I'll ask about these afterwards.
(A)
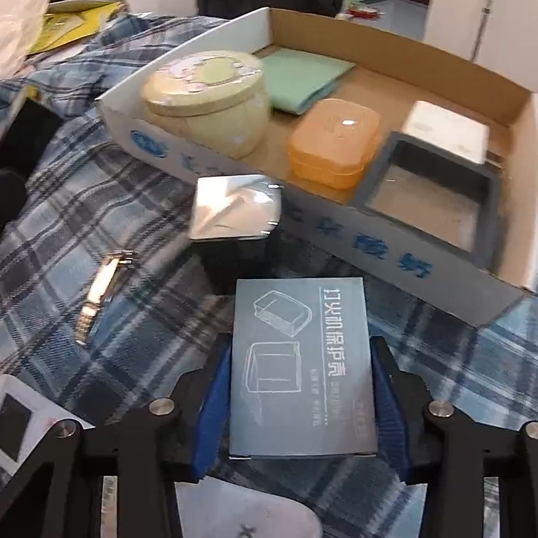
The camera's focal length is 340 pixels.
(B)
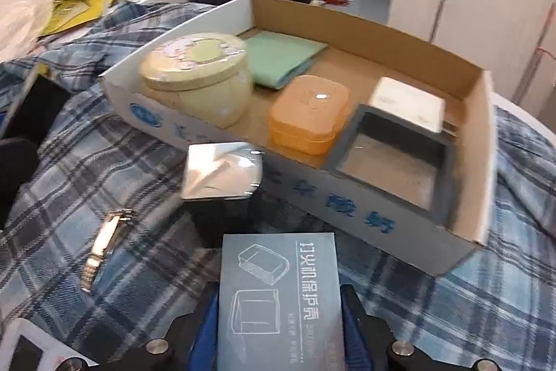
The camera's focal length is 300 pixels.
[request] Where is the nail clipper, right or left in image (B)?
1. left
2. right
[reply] 1
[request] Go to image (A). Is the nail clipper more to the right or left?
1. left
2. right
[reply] 1
